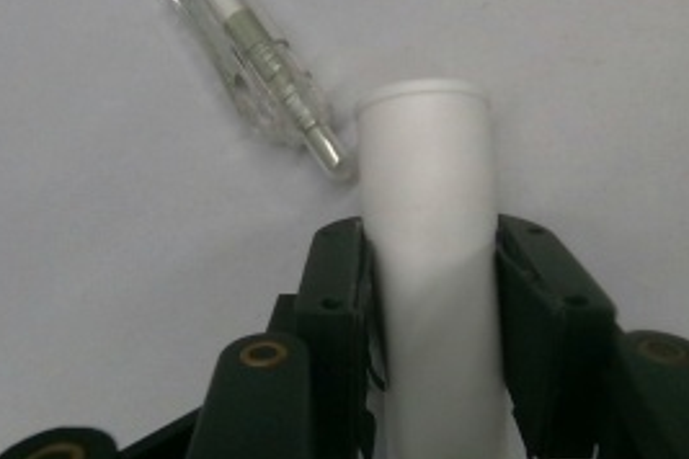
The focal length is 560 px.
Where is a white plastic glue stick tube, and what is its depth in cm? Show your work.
Pixel: (424, 119)
Edge pixels: (386, 315), (497, 308)
Apparent span = sqrt((497 - 386)^2 + (315 - 308)^2) = 111 px
True span ≈ 1.6 cm
Distance from the camera = focal length * true span / apparent span = 560 * 1.6 / 111 = 8.1 cm
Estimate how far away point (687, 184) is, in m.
0.11
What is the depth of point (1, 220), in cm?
11.5
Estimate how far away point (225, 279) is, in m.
0.11
